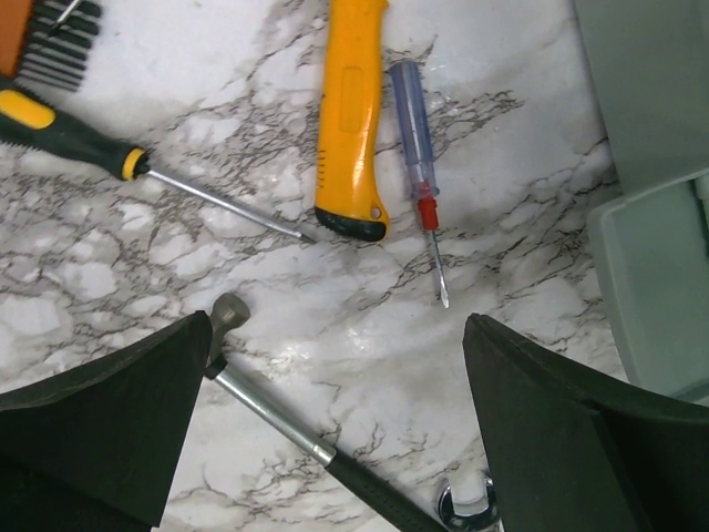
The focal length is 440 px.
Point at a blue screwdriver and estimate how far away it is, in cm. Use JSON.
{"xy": [412, 115], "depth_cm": 22.1}
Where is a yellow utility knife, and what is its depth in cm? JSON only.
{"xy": [350, 210], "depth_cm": 21.9}
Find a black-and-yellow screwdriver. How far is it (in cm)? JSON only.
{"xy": [30, 124], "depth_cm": 20.3}
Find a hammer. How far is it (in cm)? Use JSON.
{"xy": [229, 315], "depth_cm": 23.5}
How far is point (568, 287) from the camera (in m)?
0.26
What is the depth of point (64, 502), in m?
0.07
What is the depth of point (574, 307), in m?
0.26
